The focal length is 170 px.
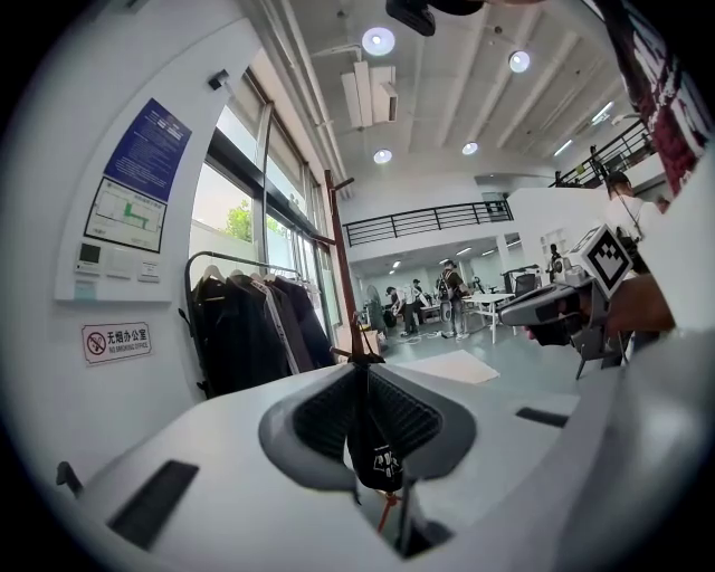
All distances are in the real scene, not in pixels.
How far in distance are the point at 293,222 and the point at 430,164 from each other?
510.1cm

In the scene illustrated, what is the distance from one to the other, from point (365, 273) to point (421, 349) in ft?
11.068

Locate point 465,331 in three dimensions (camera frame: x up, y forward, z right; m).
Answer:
(-1.015, 3.144, 2.226)

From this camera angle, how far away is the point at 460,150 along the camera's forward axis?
168.97 inches

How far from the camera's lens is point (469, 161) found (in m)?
4.387

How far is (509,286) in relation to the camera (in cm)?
401.8

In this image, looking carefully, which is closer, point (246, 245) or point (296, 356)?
point (296, 356)

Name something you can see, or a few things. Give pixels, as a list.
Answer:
- bag (378,453)

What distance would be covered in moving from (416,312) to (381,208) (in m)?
3.396

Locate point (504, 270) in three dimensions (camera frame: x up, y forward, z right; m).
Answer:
(0.409, 4.590, 4.813)

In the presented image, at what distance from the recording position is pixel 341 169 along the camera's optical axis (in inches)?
164.58

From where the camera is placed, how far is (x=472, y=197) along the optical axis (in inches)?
185.80

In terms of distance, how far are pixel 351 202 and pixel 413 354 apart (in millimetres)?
4814

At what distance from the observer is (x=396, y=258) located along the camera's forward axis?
534.6cm

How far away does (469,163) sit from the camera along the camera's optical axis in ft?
14.477

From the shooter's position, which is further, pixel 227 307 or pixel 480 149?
pixel 480 149

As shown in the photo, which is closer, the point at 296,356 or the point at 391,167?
the point at 296,356

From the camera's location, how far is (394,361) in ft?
9.037
